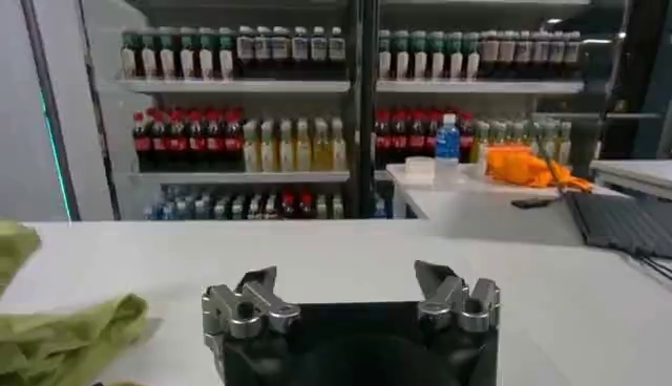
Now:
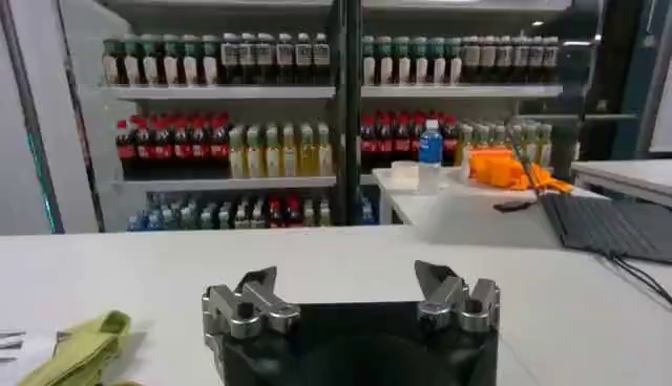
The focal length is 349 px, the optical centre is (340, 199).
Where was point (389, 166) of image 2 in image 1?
[403, 161]
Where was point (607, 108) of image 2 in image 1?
[626, 108]
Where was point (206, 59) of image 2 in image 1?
[222, 52]
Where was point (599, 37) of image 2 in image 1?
[622, 34]
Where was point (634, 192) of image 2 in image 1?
[657, 191]
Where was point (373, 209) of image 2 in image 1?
[386, 204]
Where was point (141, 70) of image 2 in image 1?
[158, 63]
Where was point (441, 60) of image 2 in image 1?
[458, 55]
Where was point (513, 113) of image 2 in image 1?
[531, 111]
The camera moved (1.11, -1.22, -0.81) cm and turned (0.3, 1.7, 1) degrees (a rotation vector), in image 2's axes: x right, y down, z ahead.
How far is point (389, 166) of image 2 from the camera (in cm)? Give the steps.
In image 1: (403, 161)
Lens distortion: small
Without the rotation = (403, 161) rotated by (-0.3, -1.7, -1) degrees = (392, 162)
Parallax in y = 162 − 166 = -4 px, too small to triangulate
Estimated depth ≈ 151.0 cm
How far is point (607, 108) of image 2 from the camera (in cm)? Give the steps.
In image 1: (626, 108)
Lens distortion: small
Without the rotation = (626, 108) rotated by (-0.3, -1.7, -1) degrees = (607, 107)
Parallax in y = 107 − 108 = -1 px, too small to triangulate
Estimated depth ≈ 241.3 cm
